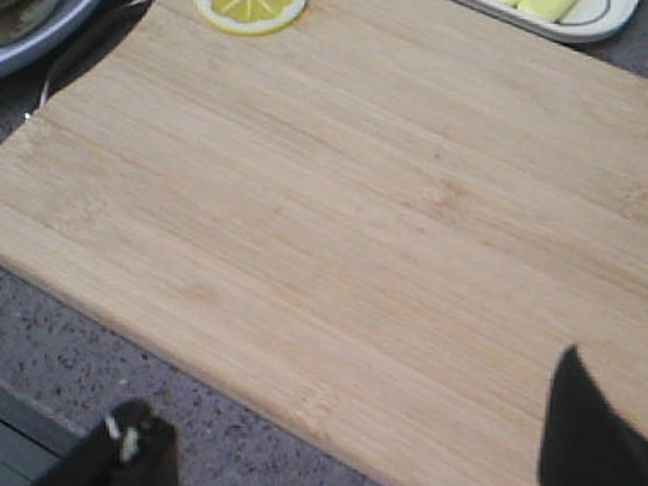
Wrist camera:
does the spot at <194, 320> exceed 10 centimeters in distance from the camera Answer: yes
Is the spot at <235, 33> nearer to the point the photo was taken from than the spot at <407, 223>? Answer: no
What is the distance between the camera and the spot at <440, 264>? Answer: 35.1 centimeters
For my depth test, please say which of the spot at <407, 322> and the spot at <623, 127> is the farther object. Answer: the spot at <623, 127>
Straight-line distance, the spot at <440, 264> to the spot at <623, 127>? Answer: 11.9 centimeters
